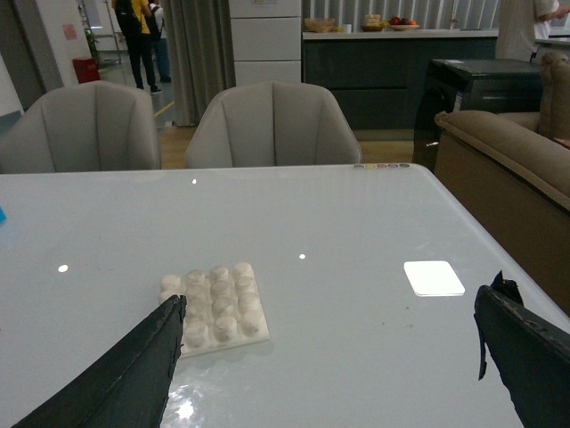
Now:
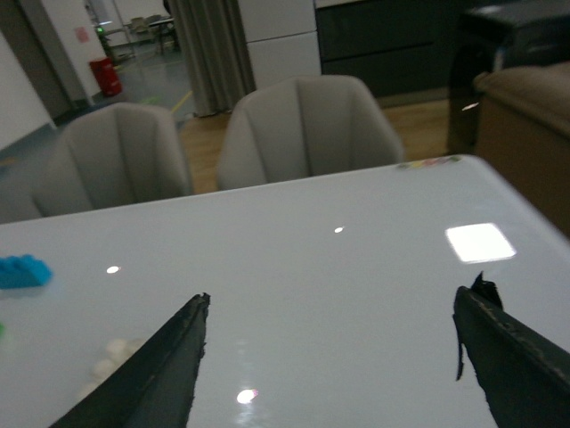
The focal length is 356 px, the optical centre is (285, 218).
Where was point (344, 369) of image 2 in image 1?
[279, 308]
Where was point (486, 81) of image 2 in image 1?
[445, 119]
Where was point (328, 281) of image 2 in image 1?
[276, 244]
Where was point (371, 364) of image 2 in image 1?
[305, 306]
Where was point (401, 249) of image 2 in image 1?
[347, 225]
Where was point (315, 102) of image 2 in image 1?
[287, 104]
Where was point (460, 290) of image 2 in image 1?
on the gripper
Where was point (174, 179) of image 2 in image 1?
[144, 157]
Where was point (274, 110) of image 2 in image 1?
[249, 106]
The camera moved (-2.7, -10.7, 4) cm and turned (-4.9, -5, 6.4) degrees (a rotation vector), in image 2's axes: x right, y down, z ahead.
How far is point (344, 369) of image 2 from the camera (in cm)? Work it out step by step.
In image 1: (279, 308)
Lens distortion: small
Without the rotation = (279, 308) rotated by (4.9, 5, -6.4) degrees = (318, 275)
Shift in y = 275 - 369 = -94 px
Pixels from centre = 275 - 218 = 57 px
Depth = (focal length · move down - pixels from centre · move ahead) / shift = (356 · (-10.7) - 57 · 4) / (-94) = (-3809.2 - 228) / (-94) = -4037.2 / (-94) = 42.9 cm
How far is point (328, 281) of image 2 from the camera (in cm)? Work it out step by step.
In image 1: (276, 244)
Lens distortion: small
Without the rotation = (276, 244) rotated by (4.9, 5, -6.4) degrees = (308, 213)
Shift in y = 213 - 281 = -68 px
Pixels from centre = 213 - 218 = -5 px
Depth = (focal length · move down - pixels from centre · move ahead) / shift = (356 · (-10.7) - (-5) · 4) / (-68) = (-3809.2 - (-20)) / (-68) = -3789.2 / (-68) = 55.7 cm
